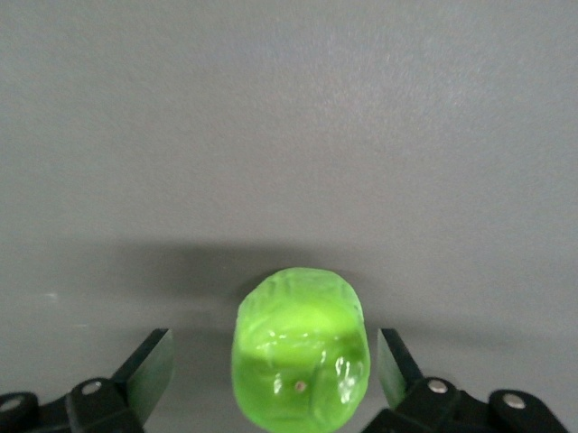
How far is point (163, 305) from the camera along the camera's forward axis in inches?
8.02

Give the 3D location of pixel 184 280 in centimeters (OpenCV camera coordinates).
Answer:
(-6.2, 3.6, 20.2)

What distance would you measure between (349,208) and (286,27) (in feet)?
0.33

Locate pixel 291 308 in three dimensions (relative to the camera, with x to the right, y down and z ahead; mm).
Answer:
(0, 37, 142)

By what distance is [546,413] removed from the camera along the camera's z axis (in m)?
0.09

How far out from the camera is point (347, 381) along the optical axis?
13.4cm

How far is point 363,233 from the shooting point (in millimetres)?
196

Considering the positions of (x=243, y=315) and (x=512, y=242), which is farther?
(x=512, y=242)

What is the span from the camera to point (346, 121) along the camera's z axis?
0.616 feet

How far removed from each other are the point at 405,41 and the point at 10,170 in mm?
227

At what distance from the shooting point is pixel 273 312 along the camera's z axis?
0.14 meters

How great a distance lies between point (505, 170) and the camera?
19.0cm

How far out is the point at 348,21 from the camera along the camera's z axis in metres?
0.18

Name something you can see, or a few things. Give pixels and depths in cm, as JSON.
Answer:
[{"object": "apple", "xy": [300, 361], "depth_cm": 13.2}]

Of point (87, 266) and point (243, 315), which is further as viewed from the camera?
point (87, 266)

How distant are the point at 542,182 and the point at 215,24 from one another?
196 mm

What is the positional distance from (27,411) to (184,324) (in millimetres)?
111
